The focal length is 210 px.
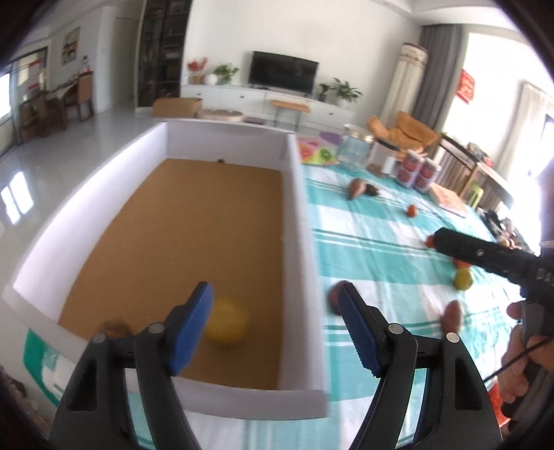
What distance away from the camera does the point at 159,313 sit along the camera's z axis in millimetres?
203

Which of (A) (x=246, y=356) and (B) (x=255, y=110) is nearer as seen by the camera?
(A) (x=246, y=356)

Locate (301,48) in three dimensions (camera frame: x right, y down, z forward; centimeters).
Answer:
(35.0, -232.4, 200.8)

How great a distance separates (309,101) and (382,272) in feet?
8.762

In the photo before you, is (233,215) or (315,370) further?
(233,215)

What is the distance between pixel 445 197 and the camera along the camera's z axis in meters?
0.600

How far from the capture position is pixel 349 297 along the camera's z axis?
0.318 feet

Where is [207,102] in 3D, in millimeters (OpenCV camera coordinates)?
(-887, -1691, 2391)

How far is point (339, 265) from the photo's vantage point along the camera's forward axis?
31.7 cm

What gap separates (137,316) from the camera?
0.192 metres

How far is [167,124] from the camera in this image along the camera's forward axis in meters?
0.402

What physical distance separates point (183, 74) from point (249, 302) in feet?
10.249

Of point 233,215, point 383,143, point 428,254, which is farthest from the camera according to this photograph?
point 383,143

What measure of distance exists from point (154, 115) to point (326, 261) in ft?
9.665

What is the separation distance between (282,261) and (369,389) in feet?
0.687

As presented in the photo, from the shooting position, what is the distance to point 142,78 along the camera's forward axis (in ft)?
6.779

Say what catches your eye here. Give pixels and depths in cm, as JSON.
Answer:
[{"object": "white-walled box", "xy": [305, 242], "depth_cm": 19.4}, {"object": "blurred yellow fruit", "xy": [227, 322], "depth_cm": 18.5}]

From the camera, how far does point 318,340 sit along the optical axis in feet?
0.422
